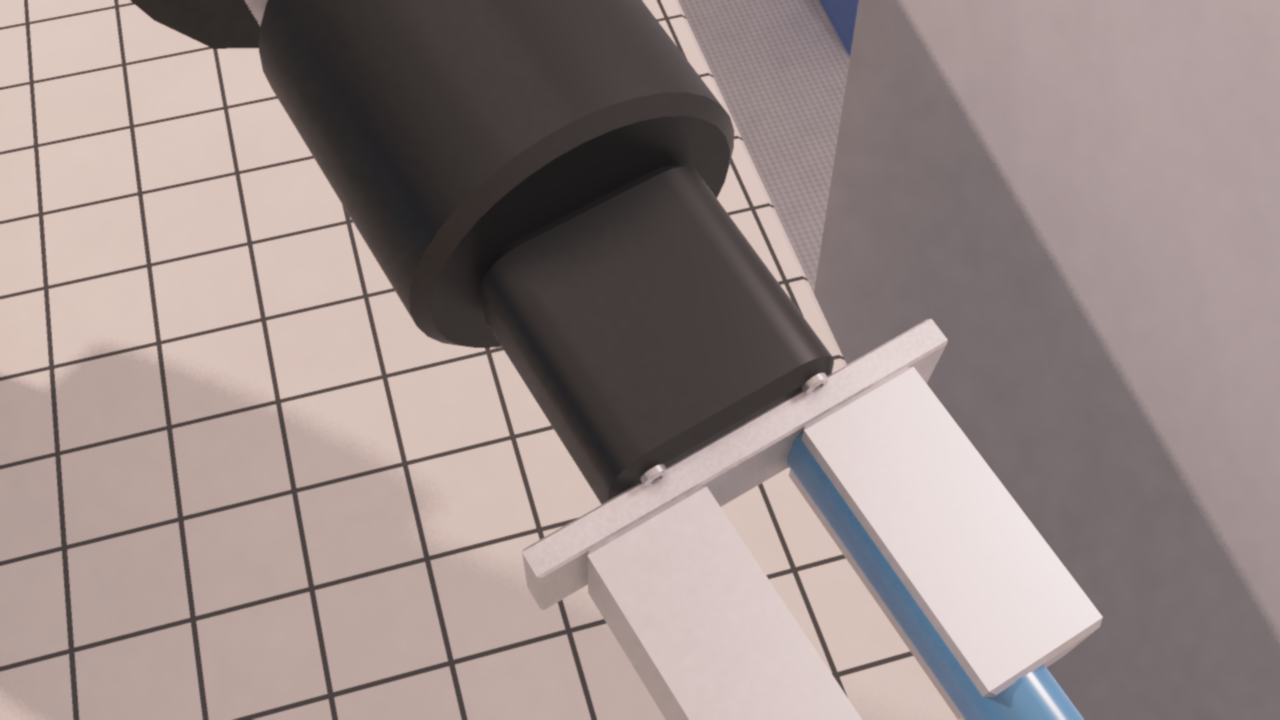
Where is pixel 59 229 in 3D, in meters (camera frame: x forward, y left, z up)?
(0.562, 0.226, 0.051)

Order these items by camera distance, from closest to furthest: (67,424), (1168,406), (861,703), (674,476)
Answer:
(674,476)
(861,703)
(67,424)
(1168,406)

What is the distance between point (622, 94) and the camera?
255 mm

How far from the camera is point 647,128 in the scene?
261 millimetres

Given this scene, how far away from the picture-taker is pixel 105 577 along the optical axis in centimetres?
47.4

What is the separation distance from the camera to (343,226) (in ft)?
1.845

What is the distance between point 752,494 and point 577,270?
0.796ft

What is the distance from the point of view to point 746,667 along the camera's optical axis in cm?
23.7

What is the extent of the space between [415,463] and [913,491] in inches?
10.99

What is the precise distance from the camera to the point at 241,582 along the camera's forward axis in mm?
473

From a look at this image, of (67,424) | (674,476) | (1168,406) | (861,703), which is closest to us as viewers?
(674,476)

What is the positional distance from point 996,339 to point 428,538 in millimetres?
555

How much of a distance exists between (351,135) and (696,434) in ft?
0.282

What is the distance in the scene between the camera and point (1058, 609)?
242 mm

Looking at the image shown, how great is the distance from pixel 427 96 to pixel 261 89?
37.5cm

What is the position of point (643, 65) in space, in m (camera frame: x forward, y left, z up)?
(0.262, -0.001, 0.054)

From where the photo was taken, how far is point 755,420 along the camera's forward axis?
0.841 feet

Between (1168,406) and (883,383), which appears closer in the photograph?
(883,383)

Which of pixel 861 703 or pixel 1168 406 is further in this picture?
pixel 1168 406

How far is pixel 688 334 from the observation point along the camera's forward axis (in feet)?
0.846

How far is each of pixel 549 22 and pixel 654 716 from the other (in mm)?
254

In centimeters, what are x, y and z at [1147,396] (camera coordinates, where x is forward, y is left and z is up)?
(76.7, -27.0, -1.9)

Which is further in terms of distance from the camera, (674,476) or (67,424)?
(67,424)
